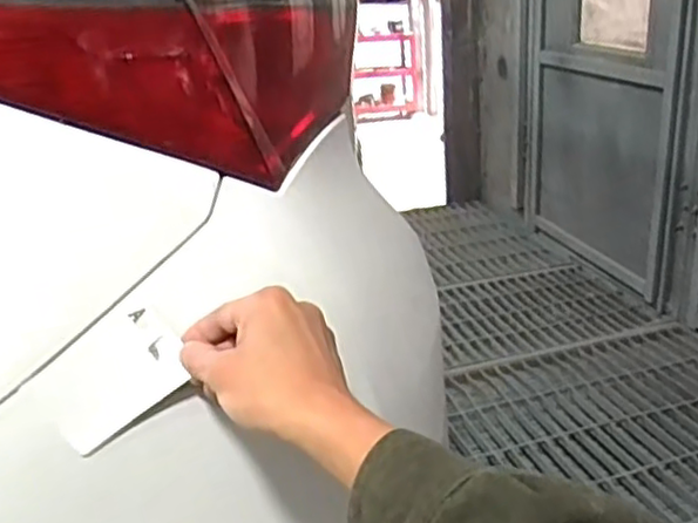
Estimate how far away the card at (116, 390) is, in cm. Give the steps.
Edge pixels: (58, 426), (179, 335)
True size ≈ 9.2 cm
Size in the image = √((179 - 58)² + (426 - 335)²) = 151 px
Focal length ≈ 760 px
Depth = focal length × true size / size in the image = 760 × 9.2 / 151 = 46.3 cm
